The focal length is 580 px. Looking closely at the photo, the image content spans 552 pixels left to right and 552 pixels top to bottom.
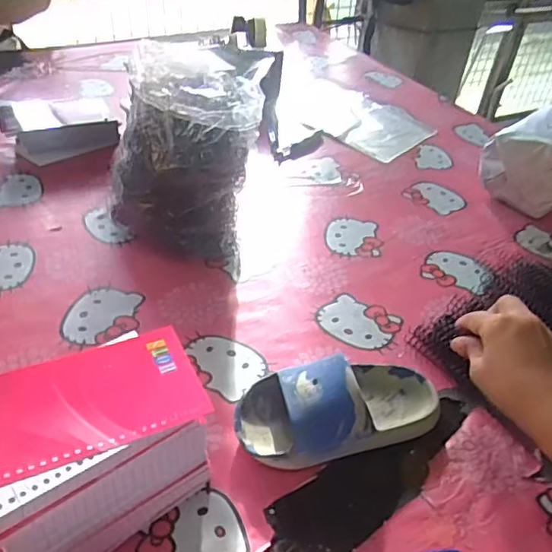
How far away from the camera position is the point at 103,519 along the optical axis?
358 millimetres

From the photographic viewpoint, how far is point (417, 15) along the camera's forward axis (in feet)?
6.830

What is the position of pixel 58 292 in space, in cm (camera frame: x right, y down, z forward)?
(-22.4, 1.7, 59.6)

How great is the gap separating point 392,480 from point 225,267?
29.7 cm

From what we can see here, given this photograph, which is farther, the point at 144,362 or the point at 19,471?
the point at 144,362

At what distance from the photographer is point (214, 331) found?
575 millimetres

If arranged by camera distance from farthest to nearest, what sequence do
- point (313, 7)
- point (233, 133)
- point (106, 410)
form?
point (313, 7) → point (233, 133) → point (106, 410)

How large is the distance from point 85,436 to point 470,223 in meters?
0.606

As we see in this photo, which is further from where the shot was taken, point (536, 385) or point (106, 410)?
point (536, 385)

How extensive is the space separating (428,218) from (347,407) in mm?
396

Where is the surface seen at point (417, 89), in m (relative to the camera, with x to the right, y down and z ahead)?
(0.282, -0.371, 1.152)

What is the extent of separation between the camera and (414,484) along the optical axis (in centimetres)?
46.3

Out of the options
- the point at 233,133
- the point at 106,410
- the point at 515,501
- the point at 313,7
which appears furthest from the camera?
the point at 313,7

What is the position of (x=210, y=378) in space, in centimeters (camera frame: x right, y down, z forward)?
(-6.0, 9.3, 52.6)

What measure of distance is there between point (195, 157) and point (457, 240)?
36.5cm

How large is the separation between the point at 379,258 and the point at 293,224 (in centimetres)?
11.6

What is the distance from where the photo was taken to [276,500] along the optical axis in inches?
17.31

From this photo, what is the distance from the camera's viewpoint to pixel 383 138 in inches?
38.11

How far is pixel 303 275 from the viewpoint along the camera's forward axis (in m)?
0.656

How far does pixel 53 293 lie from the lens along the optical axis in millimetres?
595

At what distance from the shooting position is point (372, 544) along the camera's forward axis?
0.424 m

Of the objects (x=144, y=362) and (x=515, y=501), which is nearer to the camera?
(x=144, y=362)

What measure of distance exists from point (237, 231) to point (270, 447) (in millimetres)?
307
